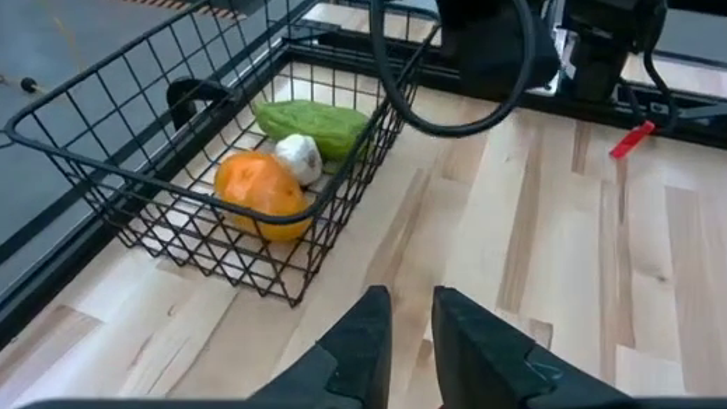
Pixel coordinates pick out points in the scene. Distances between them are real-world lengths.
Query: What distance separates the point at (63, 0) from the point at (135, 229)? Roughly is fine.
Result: 3.23 meters
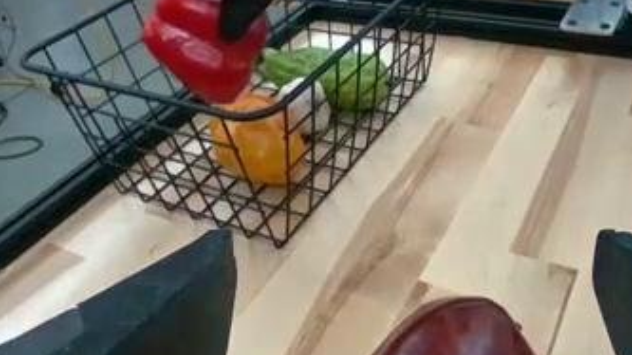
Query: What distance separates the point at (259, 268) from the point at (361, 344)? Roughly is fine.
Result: 0.09 meters
